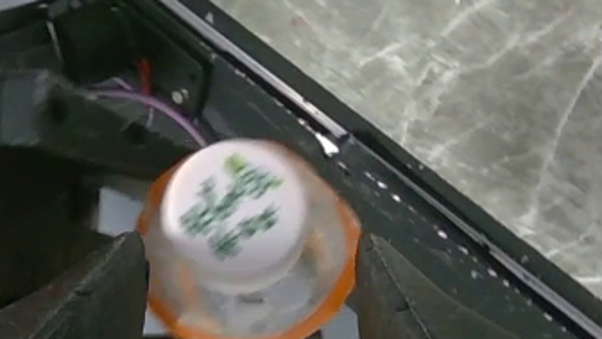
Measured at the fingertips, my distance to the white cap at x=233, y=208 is 1 centimetre.
